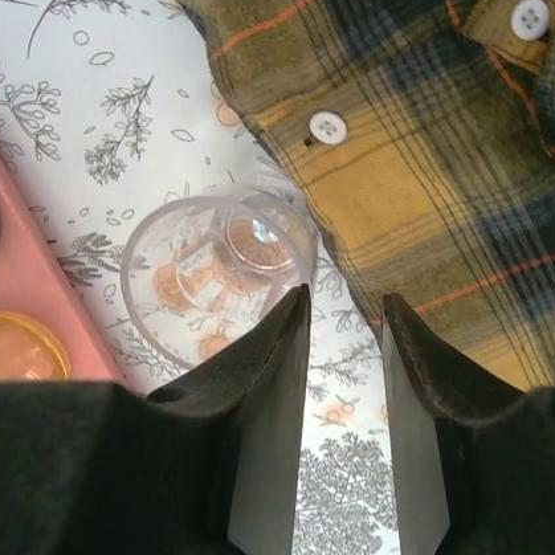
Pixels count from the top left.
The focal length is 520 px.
does the gripper need to shift left to line up with the plaid shirt at (521, 184)
Yes or no?
=> no
How far forward is the plaid shirt at (521, 184), measured from the fingertips along where the gripper points? Reply in plain English.
=> The gripper's remaining advance to be level with the plaid shirt at (521, 184) is 4.2 cm.
How far from the tips of my gripper is the tray at (32, 252)? Reply in plain English.
=> The gap between the jaw tips and the tray at (32, 252) is about 17.8 cm.
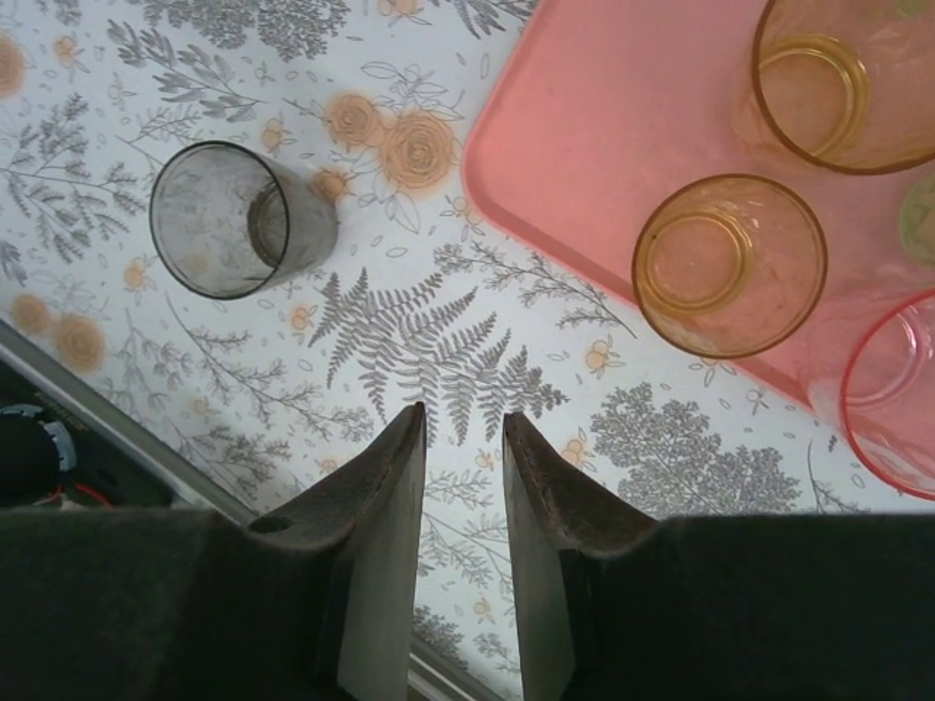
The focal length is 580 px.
does the gripper need to shift left to line up with the salmon tray at (585, 132)
Yes or no?
=> no
How far forward is the salmon tray at (585, 132), measured from the fingertips along where the gripper points? Reply in plain English.
=> The gripper's remaining advance to be level with the salmon tray at (585, 132) is 19.9 cm.
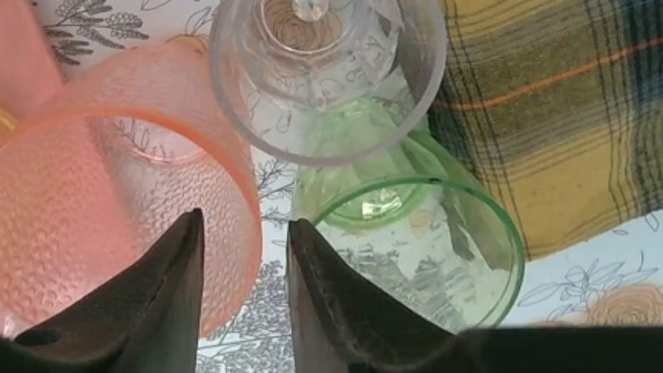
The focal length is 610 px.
does the gripper need to shift left to line up with the plaid shirt at (571, 16)
Yes or no?
=> no
How far forward is the plaid shirt at (571, 16), measured from the fingertips along where the gripper points? Reply in plain English.
=> The gripper's remaining advance to be level with the plaid shirt at (571, 16) is 7.0 cm.
